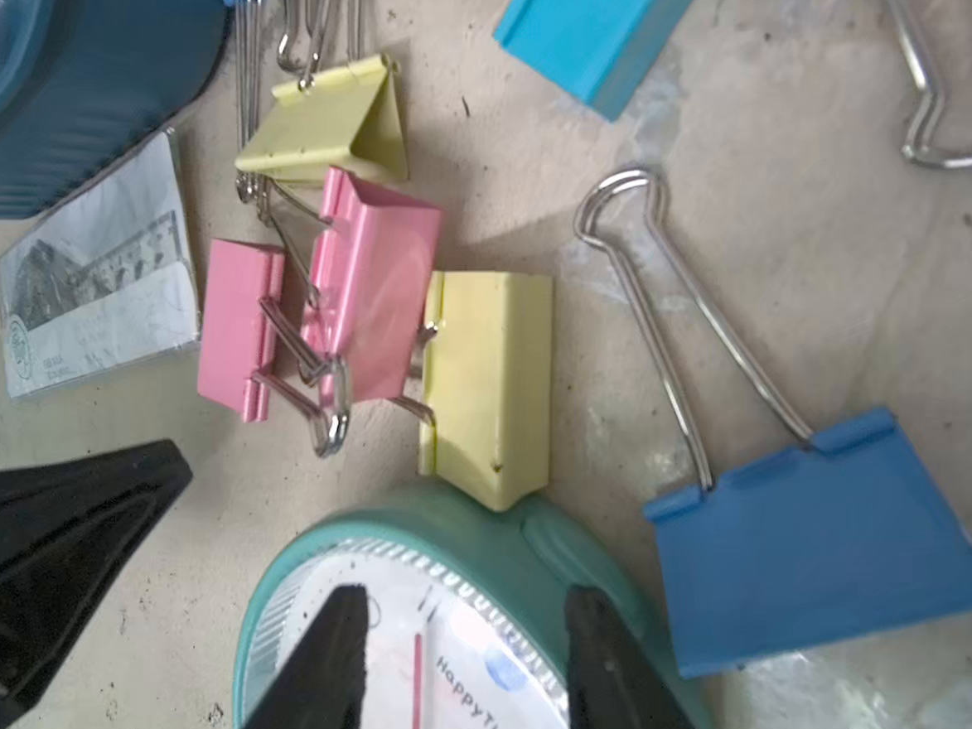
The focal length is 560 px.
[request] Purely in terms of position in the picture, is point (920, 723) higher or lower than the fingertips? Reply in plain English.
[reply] In the picture, point (920, 723) appears lower than the fingertips.
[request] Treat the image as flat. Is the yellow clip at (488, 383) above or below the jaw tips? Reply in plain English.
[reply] The yellow clip at (488, 383) appears above the jaw tips in the image.
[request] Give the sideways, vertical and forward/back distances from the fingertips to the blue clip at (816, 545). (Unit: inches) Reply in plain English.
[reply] 2.4 in right, 0.3 in up and 0.4 in forward in the gripper frame.
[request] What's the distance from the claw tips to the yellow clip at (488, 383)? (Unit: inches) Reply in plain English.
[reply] It measures 2.0 in.
